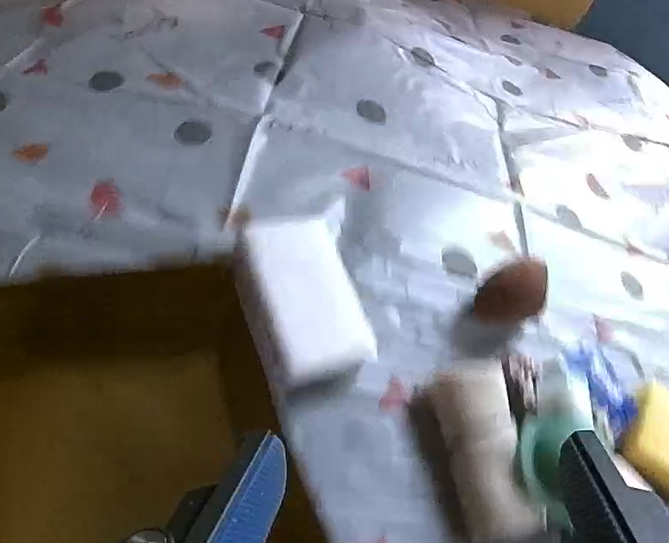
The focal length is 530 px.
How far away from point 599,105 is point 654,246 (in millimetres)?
235

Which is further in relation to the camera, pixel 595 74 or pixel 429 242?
pixel 595 74

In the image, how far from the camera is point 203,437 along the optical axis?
26.3 cm

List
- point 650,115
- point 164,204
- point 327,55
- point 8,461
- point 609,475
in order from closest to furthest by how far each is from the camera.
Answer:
point 609,475 < point 8,461 < point 164,204 < point 327,55 < point 650,115

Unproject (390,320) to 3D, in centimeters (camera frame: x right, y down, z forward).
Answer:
(3.6, 3.2, 34.1)

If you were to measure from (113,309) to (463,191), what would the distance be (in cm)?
30.6

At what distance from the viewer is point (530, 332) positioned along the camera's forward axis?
14.76 inches

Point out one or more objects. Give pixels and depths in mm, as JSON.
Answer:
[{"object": "beige roll", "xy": [476, 443], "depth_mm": 280}, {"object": "gold-lined box", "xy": [2, 427], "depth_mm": 231}, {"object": "white sponge", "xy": [304, 297], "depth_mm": 300}]

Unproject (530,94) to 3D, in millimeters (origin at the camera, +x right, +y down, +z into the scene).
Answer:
(238, -225, 605)

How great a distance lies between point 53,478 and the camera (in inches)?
8.92

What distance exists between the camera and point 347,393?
0.302m

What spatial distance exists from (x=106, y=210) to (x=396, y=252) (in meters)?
0.205

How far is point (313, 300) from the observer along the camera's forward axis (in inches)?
11.86

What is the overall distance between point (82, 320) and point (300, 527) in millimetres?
156

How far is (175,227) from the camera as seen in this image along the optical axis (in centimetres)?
33.2

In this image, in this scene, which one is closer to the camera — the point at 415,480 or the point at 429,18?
the point at 415,480

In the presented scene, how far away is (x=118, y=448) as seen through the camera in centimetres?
24.6

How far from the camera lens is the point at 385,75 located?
0.507 metres
